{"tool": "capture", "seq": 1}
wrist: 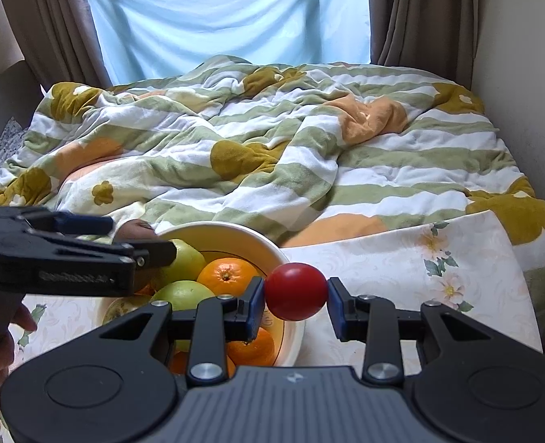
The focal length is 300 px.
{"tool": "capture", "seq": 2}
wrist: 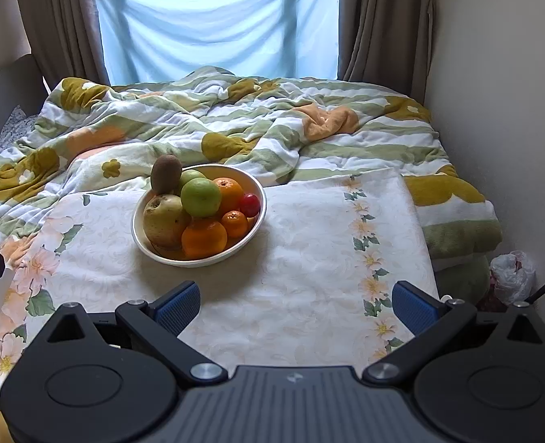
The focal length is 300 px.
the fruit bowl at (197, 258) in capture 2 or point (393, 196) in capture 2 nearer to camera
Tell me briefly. the fruit bowl at (197, 258) in capture 2
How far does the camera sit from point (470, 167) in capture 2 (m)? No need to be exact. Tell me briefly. Approximately 0.89 m.
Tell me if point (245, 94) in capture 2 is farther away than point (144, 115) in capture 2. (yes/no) Yes
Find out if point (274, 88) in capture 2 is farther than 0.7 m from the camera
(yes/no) Yes
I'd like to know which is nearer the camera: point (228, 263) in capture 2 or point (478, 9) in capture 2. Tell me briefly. It looks like point (228, 263) in capture 2 is nearer.
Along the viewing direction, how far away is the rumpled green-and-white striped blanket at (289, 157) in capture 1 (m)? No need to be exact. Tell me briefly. Its depth is about 0.58 m.
